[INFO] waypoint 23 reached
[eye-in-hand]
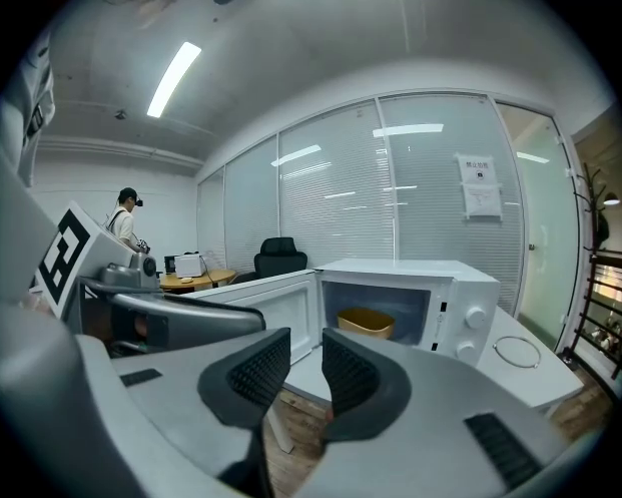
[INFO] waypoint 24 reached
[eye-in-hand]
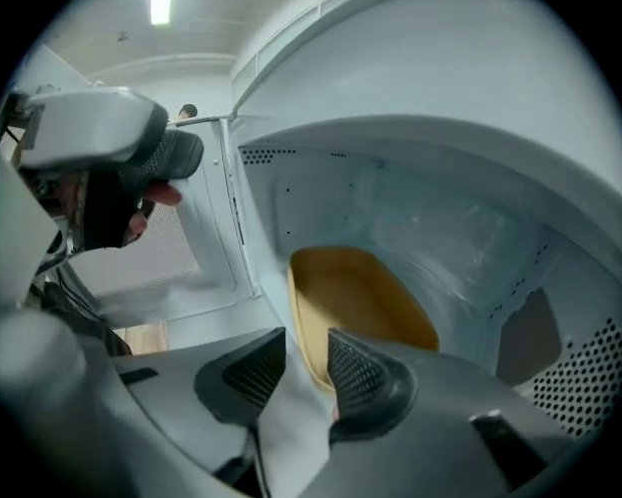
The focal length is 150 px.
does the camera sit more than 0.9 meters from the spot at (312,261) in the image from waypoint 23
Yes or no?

yes

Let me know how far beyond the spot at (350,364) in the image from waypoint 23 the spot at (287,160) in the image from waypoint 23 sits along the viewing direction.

about 1.36 meters

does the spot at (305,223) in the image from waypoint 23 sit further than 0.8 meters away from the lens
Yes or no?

yes

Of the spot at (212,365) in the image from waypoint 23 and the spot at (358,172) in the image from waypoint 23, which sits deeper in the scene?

the spot at (358,172) in the image from waypoint 23

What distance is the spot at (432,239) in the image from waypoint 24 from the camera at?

about 0.23 meters

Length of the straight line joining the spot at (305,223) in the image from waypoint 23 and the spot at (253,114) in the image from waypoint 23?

about 1.83 meters

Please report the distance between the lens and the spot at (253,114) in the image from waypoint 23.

about 1.63 meters

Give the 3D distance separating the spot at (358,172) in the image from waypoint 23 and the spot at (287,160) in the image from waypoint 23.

about 0.76 meters

